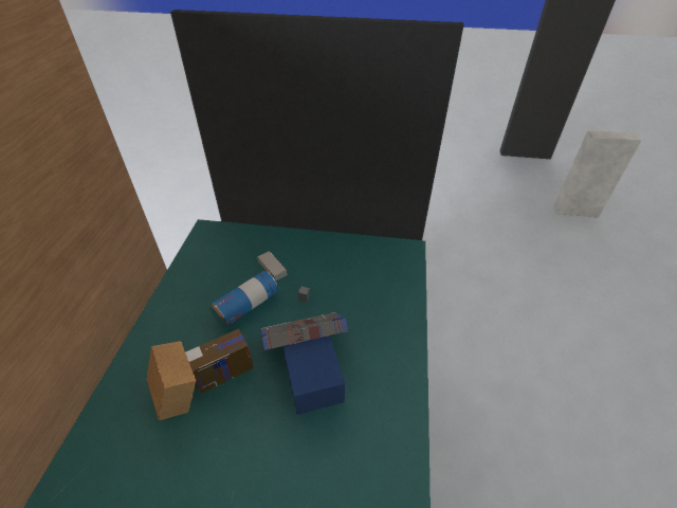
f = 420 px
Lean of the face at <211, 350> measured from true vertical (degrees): 90
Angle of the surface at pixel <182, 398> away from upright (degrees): 0
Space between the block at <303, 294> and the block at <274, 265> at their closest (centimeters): 6.6
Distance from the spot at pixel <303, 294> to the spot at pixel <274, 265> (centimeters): 11.4
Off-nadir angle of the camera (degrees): 46
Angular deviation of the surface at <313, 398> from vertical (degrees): 0
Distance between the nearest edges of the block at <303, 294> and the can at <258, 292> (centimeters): 4.3
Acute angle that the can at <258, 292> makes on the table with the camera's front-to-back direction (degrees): 45
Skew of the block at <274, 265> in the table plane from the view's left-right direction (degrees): 54
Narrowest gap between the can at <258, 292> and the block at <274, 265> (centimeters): 1.7
